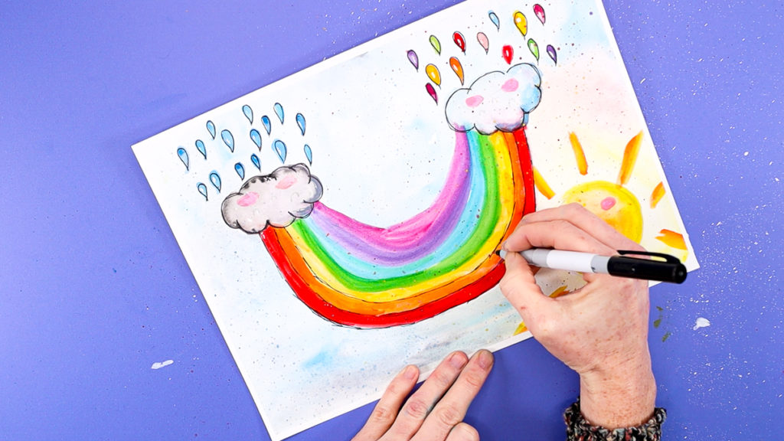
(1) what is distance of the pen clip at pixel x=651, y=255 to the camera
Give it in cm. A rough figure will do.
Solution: 47 centimetres
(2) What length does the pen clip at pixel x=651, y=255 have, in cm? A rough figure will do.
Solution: 4 centimetres
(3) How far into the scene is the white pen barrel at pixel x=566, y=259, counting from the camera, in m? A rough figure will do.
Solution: 0.50 metres
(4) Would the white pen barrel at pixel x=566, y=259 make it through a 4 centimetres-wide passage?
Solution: Yes
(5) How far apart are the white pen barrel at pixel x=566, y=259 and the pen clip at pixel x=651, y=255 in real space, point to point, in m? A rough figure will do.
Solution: 0.06 metres
